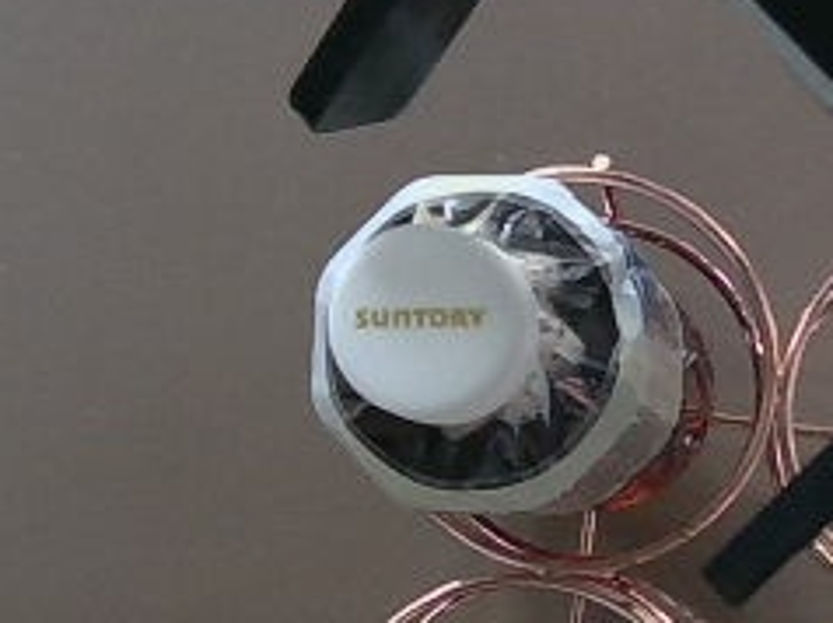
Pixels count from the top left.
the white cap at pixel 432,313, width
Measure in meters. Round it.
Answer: 0.03
